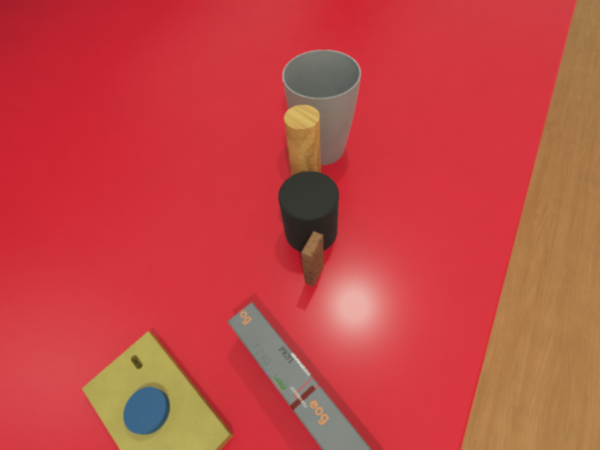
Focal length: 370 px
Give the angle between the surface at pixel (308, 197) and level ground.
0 deg
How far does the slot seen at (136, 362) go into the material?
8 mm
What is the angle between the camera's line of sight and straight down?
33 deg
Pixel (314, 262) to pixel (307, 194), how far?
50 mm
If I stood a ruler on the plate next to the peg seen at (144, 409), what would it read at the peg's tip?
7 mm
